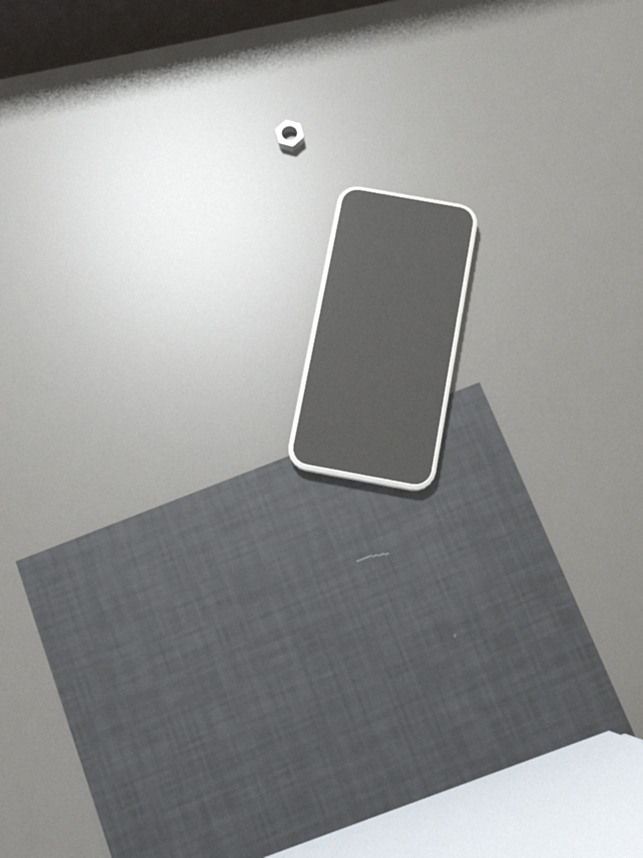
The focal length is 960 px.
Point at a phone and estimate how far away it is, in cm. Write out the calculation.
Position in the image: (383, 339)
Opposite edges: (358, 480), (411, 196)
Span in the image = sqrt((411 - 358)^2 + (480 - 196)^2) = 289 px
Real span ≈ 14.7 cm
Depth = focal length * real span / span in the image = 960 * 14.7 / 289 = 48.8 cm
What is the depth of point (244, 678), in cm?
44.4
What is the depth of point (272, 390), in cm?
47.3
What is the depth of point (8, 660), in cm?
44.7
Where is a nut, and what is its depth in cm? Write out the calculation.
Position in the image: (289, 128)
Opposite edges: (285, 121), (293, 151)
Span in the image = sqrt((293 - 285)^2 + (151 - 121)^2) = 31 px
Real span ≈ 1.6 cm
Depth = focal length * real span / span in the image = 960 * 1.6 / 31 = 49.5 cm
